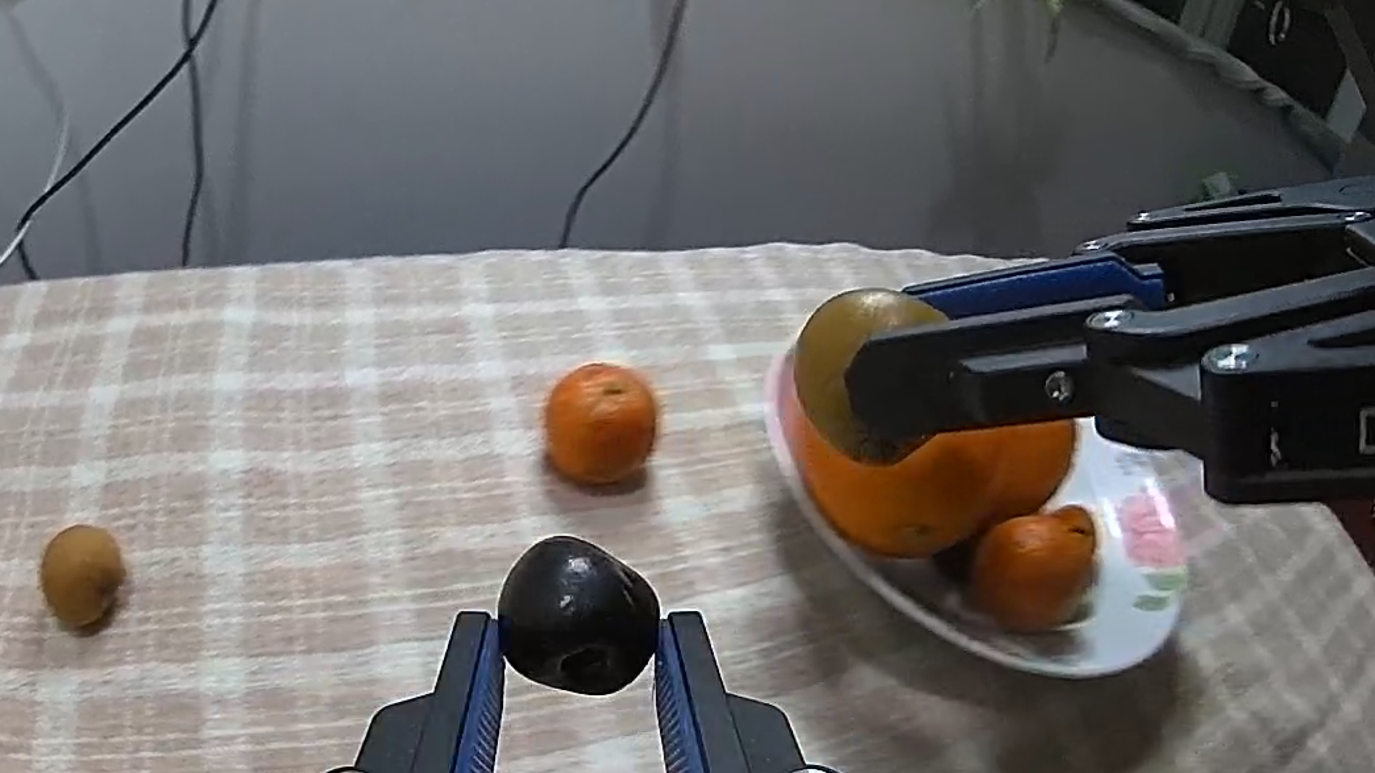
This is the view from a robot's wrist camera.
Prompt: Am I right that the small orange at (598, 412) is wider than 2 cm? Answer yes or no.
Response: yes

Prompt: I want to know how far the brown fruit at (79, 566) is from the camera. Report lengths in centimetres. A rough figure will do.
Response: 18 cm

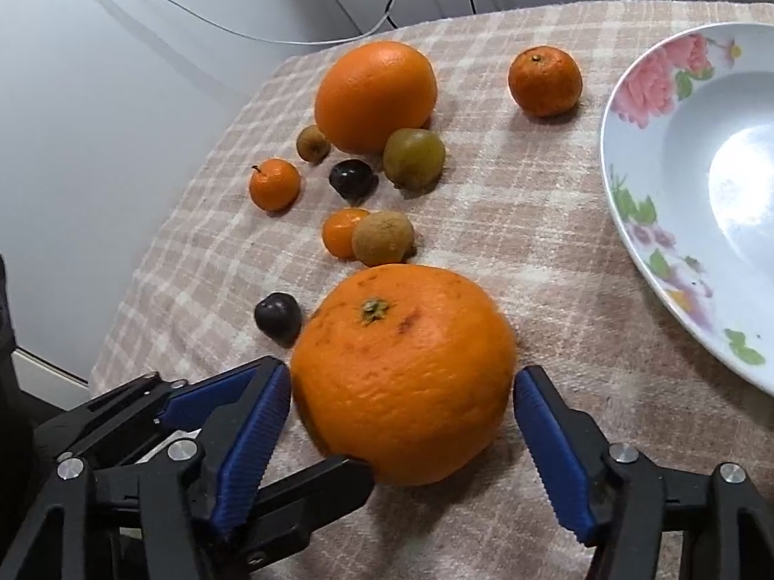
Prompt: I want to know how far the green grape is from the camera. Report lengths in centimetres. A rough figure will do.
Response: 20 cm

